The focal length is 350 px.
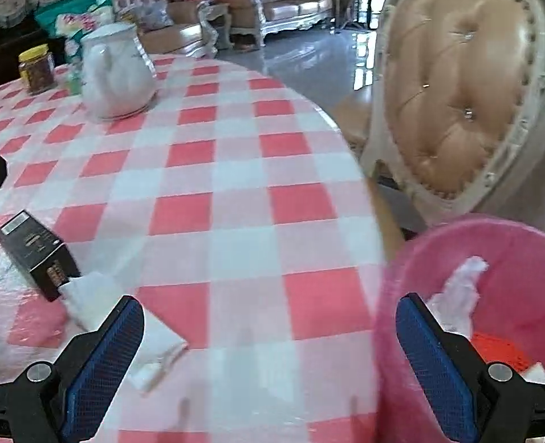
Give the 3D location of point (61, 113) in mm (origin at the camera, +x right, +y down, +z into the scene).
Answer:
(-396, -197, 550)

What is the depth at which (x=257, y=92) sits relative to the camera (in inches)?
21.68

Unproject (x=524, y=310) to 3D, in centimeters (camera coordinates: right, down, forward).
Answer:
(27.0, 9.9, 29.7)

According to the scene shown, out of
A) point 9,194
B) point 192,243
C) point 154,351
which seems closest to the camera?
point 154,351

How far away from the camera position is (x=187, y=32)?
2650 millimetres

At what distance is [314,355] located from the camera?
210 mm

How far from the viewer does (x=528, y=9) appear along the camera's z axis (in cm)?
32.3

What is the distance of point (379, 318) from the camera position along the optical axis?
0.715 feet

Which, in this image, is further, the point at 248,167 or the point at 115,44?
the point at 115,44

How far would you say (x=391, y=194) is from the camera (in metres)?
0.85

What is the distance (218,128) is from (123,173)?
14.3cm

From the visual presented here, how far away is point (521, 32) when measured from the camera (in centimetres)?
33.4

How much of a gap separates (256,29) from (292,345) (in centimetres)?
396.2

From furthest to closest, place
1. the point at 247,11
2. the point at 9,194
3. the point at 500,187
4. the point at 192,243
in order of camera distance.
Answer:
the point at 247,11 > the point at 500,187 > the point at 9,194 > the point at 192,243

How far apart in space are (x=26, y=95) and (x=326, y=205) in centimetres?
81.0

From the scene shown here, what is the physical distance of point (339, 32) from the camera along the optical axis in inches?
185.34

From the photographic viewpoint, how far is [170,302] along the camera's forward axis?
0.24 m

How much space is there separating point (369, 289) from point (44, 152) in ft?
1.56

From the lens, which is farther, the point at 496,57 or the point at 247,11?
the point at 247,11

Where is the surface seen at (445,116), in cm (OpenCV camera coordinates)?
(27.4, -16.3, 48.9)

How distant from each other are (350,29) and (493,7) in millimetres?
5257

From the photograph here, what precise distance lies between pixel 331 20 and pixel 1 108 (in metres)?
5.25
